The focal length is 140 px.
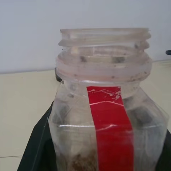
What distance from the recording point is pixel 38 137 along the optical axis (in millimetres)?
64

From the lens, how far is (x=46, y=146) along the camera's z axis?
0.202 feet

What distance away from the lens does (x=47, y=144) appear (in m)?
0.062

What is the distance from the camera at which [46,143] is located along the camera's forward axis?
6.2cm

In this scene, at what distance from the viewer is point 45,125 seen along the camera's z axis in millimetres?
68

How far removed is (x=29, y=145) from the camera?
6.3cm

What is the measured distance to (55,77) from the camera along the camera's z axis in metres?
0.397

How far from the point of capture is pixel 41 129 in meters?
0.067
